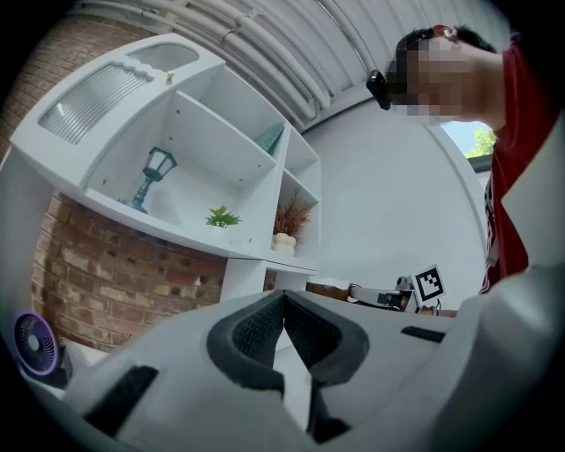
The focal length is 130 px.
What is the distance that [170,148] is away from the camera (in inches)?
14.73

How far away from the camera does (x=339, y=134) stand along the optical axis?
1011 millimetres

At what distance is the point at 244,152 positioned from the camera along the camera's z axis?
40.4 centimetres

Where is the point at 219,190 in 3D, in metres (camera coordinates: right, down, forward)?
(-0.264, -0.147, 0.521)

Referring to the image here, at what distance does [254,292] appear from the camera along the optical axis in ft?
1.04

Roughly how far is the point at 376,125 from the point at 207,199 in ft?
4.18

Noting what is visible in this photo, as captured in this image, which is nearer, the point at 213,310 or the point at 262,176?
the point at 213,310

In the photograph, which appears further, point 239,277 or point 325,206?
point 325,206

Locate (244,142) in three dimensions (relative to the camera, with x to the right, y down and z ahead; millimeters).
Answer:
(-118, -257, 367)

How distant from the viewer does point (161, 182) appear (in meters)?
0.36

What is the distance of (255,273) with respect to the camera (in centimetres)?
34.0

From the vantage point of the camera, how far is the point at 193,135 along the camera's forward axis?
33.6 cm

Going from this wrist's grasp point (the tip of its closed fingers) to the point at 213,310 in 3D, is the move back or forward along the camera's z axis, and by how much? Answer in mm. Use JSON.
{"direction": "back", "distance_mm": 38}

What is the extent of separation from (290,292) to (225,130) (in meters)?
0.44

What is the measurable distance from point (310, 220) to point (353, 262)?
31.4 centimetres

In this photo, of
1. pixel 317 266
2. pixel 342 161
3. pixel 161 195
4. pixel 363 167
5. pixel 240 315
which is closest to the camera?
pixel 240 315

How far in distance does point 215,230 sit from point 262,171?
0.946ft

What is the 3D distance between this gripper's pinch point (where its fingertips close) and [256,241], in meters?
0.27

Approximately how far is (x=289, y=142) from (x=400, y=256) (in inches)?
31.23

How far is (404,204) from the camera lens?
1.728 ft

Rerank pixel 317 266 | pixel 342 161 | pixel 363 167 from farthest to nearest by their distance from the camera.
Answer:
pixel 342 161 > pixel 363 167 > pixel 317 266

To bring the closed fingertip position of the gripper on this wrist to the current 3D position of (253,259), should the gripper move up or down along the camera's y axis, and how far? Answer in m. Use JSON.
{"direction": "down", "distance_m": 0.039}

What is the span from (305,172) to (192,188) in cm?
62.2

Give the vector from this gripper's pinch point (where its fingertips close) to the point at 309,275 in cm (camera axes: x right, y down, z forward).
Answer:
(10.4, 15.6, 41.1)

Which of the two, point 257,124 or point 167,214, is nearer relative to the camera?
point 167,214

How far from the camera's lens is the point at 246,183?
1.823ft

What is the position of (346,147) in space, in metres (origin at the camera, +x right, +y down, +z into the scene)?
(0.510, -0.614, 0.909)
